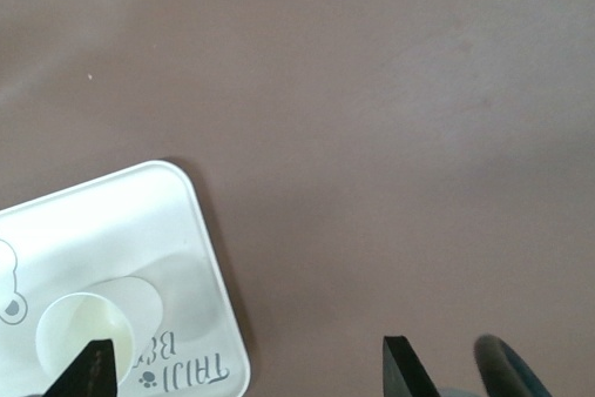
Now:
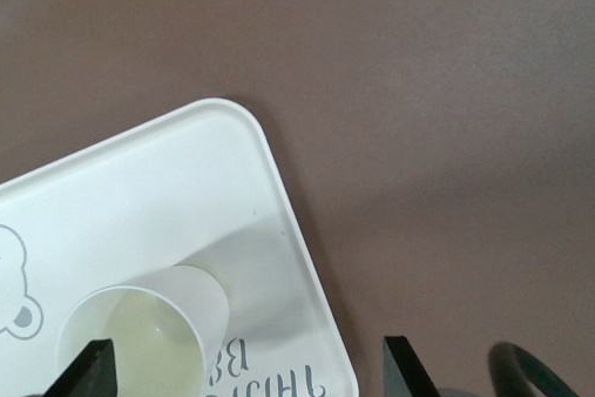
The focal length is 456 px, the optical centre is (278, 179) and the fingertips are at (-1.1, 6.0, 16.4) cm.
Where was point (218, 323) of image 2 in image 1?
[152, 320]
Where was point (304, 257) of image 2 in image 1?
[217, 277]
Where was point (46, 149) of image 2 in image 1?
[37, 185]
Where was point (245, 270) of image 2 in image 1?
[176, 282]
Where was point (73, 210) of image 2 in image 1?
[54, 232]
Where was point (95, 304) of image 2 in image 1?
[64, 304]
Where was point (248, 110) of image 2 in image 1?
[182, 171]
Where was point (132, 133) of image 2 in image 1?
[98, 181]
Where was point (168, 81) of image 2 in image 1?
[127, 144]
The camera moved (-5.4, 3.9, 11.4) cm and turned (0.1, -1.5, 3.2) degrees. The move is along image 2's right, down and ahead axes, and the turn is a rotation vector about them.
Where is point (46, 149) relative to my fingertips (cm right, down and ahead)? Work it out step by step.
Match in image 1: (37, 185)
Lens distortion: small
Without the rotation = (37, 185) rotated by (-0.1, 1.5, -3.2) degrees = (53, 199)
Parallax in y = 199 - 149 = 50 px
Pixels from centre = 199 - 179 = 20 px
Depth = (focal length * move down - pixels from centre * move ahead) / parallax = (456 * 3.9 - 20 * 11.4) / 50 = (1778.4 - 228) / 50 = 1550.4 / 50 = 31.0 cm
Right of the camera = (x - centre x) * depth / focal length = (46 - 278) * 31.0 / 456 = -15.8 cm
Down from the camera = (y - centre y) * depth / focal length = (149 - 179) * 31.0 / 456 = -2.0 cm
Offset = (right, down, depth) - fingertips = (-15.8, -2.0, 31.0) - (-1.1, 6.0, 16.4) = (-14.7, -8.0, 14.6) cm
Would the fingertips close on that exact spot? no
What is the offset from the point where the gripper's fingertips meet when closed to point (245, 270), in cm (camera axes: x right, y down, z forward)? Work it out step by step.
Match in image 1: (176, 282)
Lens distortion: small
Without the rotation = (176, 282) rotated by (-0.1, 1.5, -3.2) degrees = (194, 287)
Parallax in x = 194 - 245 = -51 px
Pixels from centre = 194 - 278 = -84 px
Depth = (focal length * move right - pixels from centre * move ahead) / parallax = (456 * (-5.4) - (-84) * 11.4) / (-51) = (-2462.4 - (-957.6)) / (-51) = -1504.8 / (-51) = 29.5 cm
Right of the camera = (x - centre x) * depth / focal length = (245 - 278) * 29.5 / 456 = -2.1 cm
Down from the camera = (y - centre y) * depth / focal length = (270 - 179) * 29.5 / 456 = 5.9 cm
Offset = (right, down, depth) - fingertips = (-2.1, 5.9, 29.5) - (-1.1, 6.0, 16.4) = (-1.0, -0.1, 13.1) cm
Would the fingertips close on that exact spot? no
